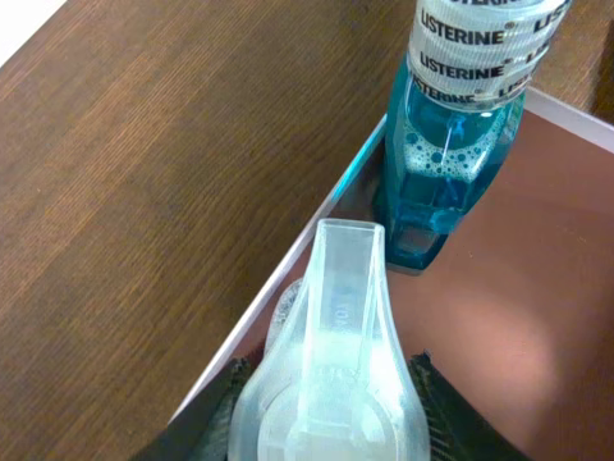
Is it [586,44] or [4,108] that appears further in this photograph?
[4,108]

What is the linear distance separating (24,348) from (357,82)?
0.882 ft

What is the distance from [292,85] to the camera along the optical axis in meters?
0.283

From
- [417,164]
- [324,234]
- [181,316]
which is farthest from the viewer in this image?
[181,316]

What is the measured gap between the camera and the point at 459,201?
0.117 metres

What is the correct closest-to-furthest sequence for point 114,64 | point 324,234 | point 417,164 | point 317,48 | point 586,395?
point 324,234, point 417,164, point 586,395, point 317,48, point 114,64

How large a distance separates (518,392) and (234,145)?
0.733 feet

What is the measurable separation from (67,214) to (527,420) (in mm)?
304

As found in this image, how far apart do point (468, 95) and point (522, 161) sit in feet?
0.407

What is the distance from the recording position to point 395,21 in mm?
284

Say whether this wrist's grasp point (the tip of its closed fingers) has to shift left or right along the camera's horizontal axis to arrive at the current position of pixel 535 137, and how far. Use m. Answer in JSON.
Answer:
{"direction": "right", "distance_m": 0.096}

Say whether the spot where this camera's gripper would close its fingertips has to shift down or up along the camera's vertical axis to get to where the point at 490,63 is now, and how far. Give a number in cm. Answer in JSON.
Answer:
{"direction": "up", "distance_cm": 6.9}

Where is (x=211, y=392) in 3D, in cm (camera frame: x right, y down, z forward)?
(-1.7, 2.9, 7.6)

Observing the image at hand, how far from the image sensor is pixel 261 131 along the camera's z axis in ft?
0.910

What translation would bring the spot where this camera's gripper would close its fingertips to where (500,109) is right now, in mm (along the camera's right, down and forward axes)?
(45, -65, 9)

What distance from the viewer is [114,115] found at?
0.299 m

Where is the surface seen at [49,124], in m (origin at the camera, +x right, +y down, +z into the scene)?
(-0.183, -0.075, 0.305)

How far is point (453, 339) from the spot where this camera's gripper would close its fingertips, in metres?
0.152

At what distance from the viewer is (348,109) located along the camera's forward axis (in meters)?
0.271

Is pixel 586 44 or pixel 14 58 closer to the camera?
pixel 586 44

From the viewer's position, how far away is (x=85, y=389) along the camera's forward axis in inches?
9.88

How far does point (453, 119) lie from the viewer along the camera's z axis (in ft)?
0.344

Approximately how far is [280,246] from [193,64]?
15.0cm

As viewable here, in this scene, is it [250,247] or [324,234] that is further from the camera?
[250,247]

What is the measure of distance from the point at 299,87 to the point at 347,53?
0.134 feet

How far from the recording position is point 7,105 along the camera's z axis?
0.315 meters

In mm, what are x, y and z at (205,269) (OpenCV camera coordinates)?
(-62, 24, 258)
